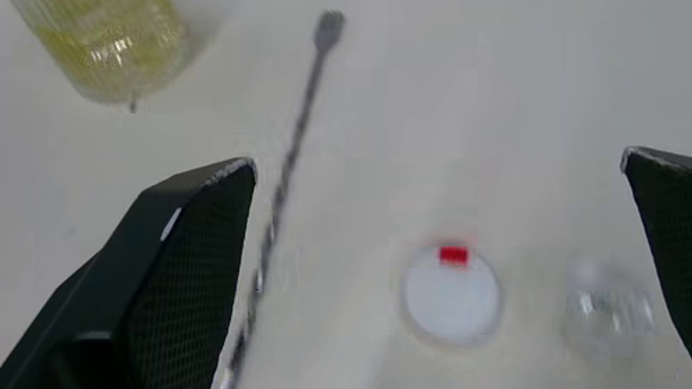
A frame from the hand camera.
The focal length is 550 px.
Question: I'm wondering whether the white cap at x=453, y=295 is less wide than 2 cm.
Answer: No.

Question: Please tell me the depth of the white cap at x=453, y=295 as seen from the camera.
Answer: 0.213 m.

